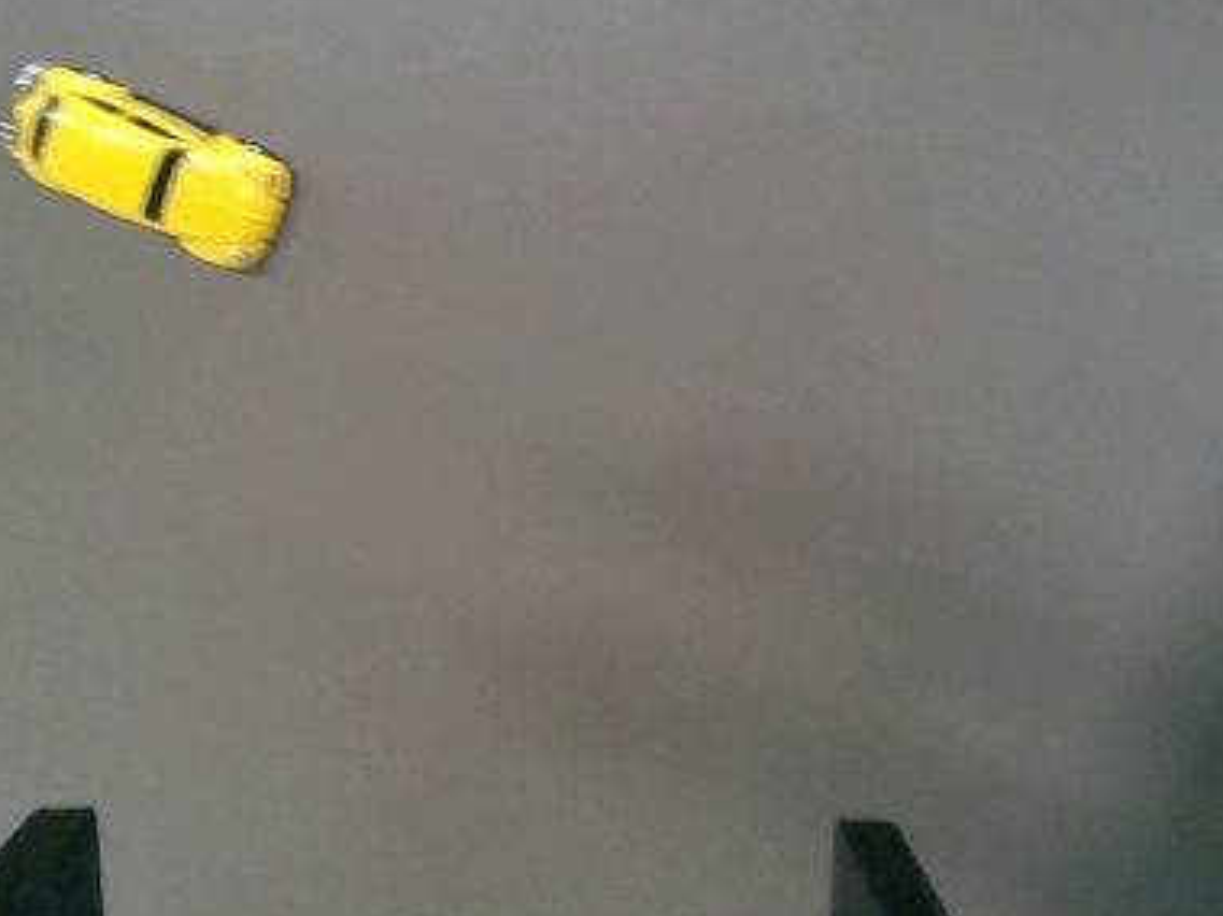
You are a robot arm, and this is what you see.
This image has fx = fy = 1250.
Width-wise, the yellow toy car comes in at 1.8 inches.
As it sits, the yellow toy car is 1.5 inches tall.
